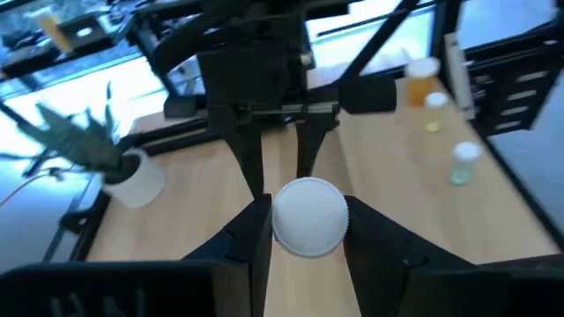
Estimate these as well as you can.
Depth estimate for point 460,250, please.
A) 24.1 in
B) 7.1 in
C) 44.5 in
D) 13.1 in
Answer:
D
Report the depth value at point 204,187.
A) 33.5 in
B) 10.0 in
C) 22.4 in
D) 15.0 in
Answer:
C
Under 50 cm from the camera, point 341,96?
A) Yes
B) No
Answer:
A
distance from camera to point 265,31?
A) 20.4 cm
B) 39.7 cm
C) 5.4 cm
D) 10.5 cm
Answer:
A
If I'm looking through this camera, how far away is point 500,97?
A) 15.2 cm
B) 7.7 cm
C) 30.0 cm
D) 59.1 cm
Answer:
D
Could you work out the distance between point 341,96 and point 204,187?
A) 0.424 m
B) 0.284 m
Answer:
A
